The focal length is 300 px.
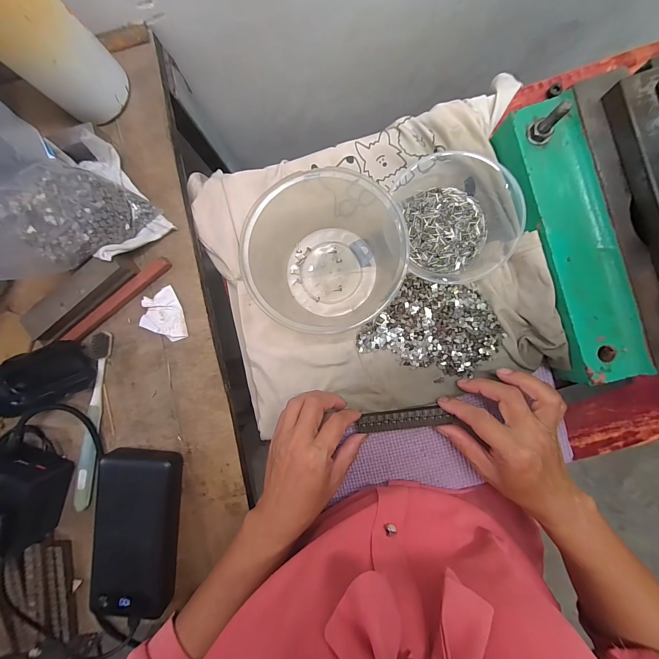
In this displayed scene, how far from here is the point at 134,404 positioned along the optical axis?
0.313 metres

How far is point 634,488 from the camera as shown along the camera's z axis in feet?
3.361

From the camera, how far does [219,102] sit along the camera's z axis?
425 millimetres

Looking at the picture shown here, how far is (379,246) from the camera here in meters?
0.330

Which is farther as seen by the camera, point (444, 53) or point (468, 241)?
point (444, 53)

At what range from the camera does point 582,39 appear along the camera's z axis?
0.448 metres

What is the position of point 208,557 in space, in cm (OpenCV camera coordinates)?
(-12.5, 23.6, 31.3)

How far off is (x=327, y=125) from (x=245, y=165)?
6.20 inches

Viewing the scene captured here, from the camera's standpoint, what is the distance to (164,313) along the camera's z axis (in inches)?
11.96

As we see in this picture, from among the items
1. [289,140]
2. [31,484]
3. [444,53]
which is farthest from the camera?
[289,140]

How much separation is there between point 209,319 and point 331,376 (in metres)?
0.140

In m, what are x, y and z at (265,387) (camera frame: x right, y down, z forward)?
(-0.070, 0.063, 0.331)

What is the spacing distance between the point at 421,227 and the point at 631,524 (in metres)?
1.392

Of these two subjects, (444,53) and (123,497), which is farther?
(444,53)

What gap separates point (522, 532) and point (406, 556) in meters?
0.211

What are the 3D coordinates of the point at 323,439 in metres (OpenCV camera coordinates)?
(-0.006, 0.099, 0.270)

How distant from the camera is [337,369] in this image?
1.068ft

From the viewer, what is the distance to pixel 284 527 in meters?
0.262

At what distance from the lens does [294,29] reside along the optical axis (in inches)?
14.04

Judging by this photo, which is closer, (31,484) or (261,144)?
(31,484)

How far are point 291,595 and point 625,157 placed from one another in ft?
1.402

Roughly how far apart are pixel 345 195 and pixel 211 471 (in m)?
0.327

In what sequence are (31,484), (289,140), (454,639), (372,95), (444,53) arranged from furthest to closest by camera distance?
(289,140) → (372,95) → (444,53) → (31,484) → (454,639)
